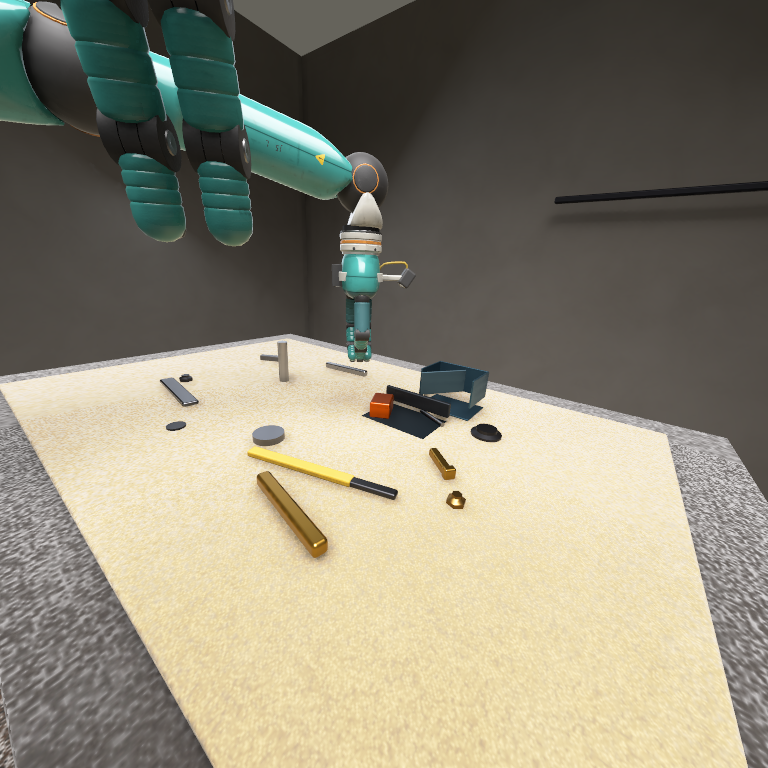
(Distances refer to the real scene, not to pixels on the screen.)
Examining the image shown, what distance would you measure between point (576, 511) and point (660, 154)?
1829 mm

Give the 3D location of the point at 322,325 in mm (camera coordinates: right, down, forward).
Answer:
(-561, -534, 2894)

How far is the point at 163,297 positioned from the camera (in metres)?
2.007

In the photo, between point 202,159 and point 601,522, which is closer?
point 202,159

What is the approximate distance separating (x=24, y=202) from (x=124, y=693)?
223.5 centimetres

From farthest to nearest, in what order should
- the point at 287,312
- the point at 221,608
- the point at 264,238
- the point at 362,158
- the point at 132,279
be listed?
the point at 287,312 > the point at 264,238 > the point at 132,279 > the point at 362,158 > the point at 221,608

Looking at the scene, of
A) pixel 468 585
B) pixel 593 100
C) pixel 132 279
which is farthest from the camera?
pixel 132 279

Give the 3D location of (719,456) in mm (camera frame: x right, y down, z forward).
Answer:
(524, 113, 496)

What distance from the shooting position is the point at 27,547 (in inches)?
11.01

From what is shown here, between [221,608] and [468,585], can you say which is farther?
[468,585]

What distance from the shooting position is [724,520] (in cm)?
35.9

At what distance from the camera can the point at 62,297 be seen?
1.647 m

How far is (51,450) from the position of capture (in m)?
0.405

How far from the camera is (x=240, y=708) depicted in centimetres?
18.0

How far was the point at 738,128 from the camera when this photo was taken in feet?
4.067

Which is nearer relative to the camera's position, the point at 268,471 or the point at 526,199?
the point at 268,471

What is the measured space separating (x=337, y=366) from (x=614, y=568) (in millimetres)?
625

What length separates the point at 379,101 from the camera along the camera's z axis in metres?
2.070

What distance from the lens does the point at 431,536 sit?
305mm

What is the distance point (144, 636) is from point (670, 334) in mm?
2031

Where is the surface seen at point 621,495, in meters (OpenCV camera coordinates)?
(0.284, 0.133, 0.379)

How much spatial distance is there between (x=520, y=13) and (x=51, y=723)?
8.404ft

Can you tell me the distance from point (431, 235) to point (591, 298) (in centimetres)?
102.6
